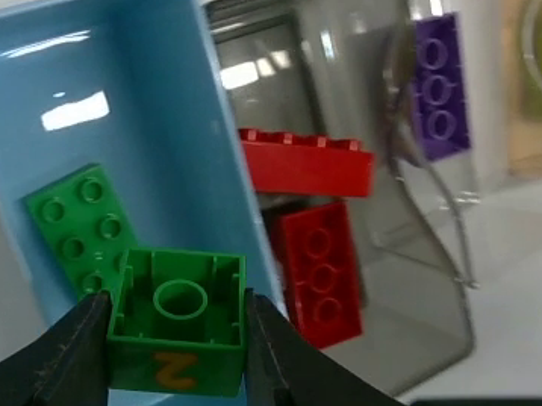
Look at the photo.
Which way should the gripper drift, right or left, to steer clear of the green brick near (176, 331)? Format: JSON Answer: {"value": "right"}
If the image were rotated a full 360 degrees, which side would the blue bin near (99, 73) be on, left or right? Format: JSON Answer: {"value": "left"}
